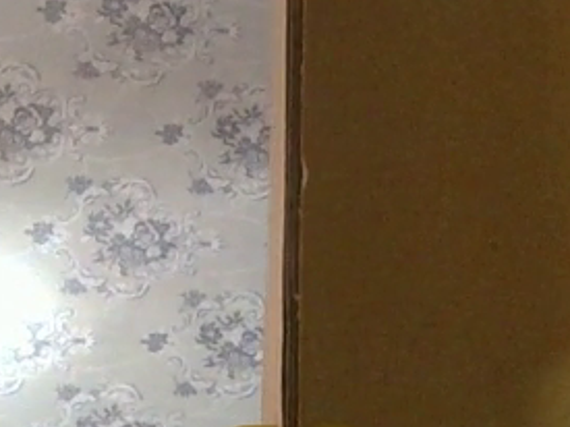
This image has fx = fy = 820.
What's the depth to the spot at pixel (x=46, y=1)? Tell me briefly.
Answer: It's 40.9 centimetres away.
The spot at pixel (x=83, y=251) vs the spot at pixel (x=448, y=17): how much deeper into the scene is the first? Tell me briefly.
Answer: 30.4 centimetres, approximately.
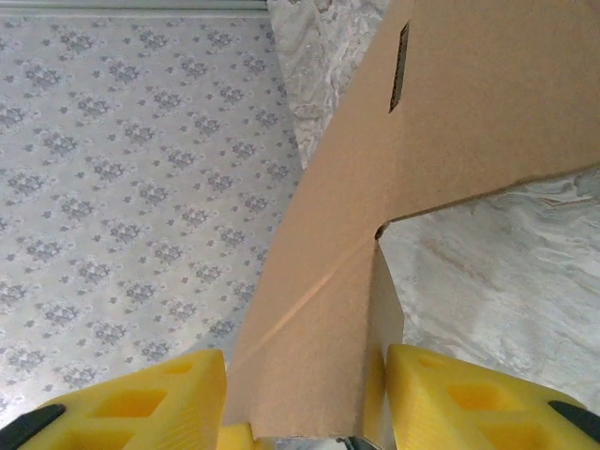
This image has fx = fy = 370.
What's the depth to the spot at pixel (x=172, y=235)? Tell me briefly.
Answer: It's 70.5 centimetres away.
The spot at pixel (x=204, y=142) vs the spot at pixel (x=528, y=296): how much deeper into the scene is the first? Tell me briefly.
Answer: 36.5 centimetres, approximately.
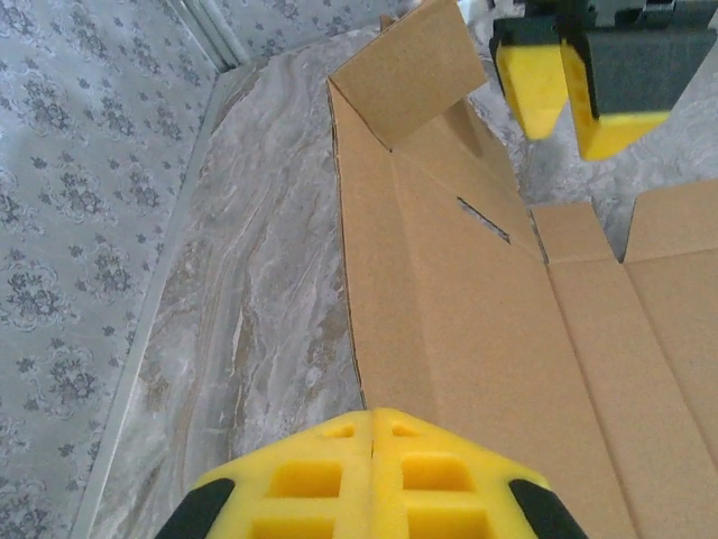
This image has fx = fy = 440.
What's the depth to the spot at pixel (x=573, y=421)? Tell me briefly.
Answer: It's 22.6 centimetres away.
